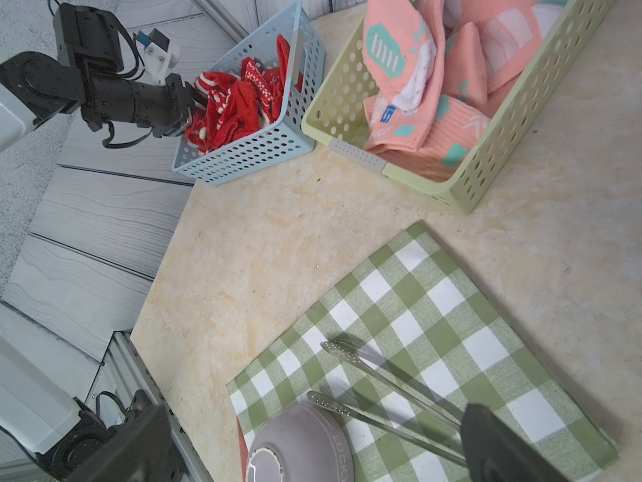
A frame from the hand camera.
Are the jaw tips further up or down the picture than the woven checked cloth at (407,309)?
In the picture, the jaw tips appear further down.
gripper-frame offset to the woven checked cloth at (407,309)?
Move 8.6 centimetres right, 9.8 centimetres down and 17.0 centimetres forward.
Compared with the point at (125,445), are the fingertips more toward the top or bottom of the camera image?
The fingertips are nearer the top of the camera image than the point at (125,445).
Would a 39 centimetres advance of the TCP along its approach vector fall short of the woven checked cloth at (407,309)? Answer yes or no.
no
